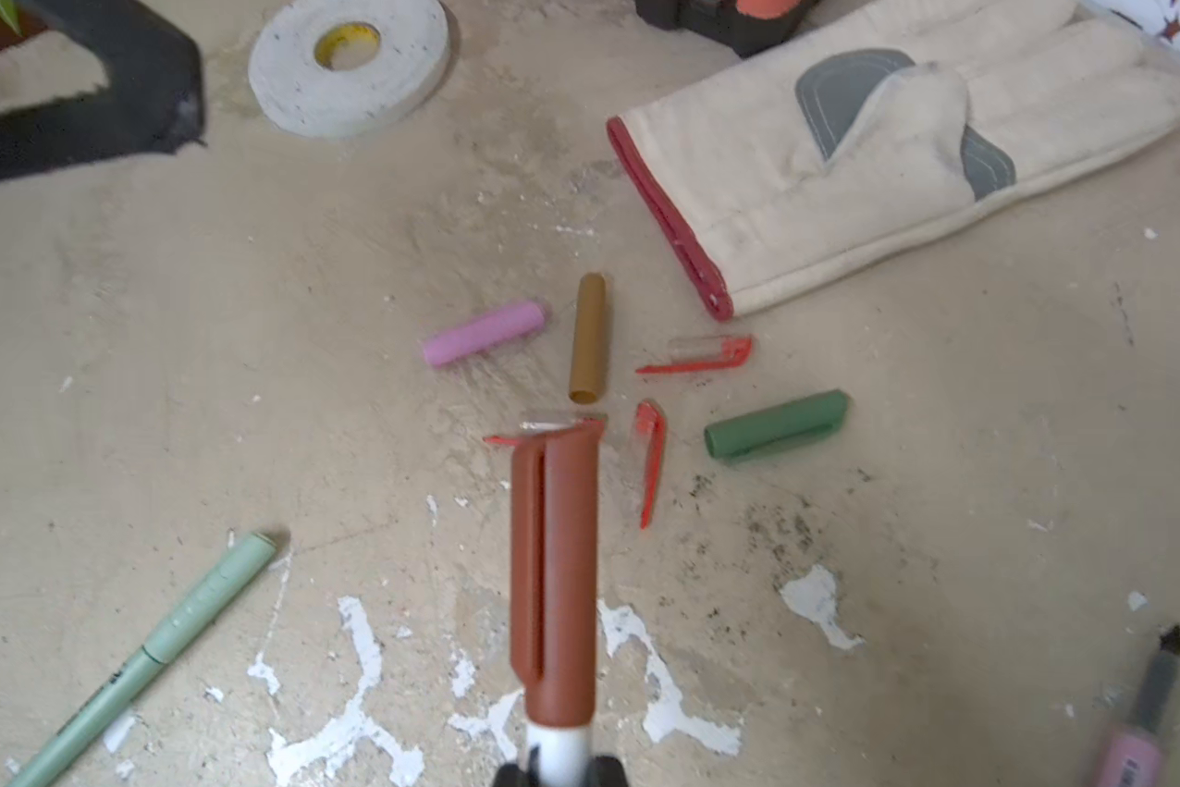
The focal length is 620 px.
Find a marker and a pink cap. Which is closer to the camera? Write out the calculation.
Marker: pixel (1133, 754), depth ≈ 19.7 cm
Pink cap: pixel (517, 318), depth ≈ 28.5 cm
Comparison: 19.7 < 28.5
Closer: marker
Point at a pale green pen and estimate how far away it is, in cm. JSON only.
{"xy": [239, 564], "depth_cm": 25.3}
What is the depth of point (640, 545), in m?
0.249
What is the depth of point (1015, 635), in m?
0.223
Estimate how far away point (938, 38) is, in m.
0.319
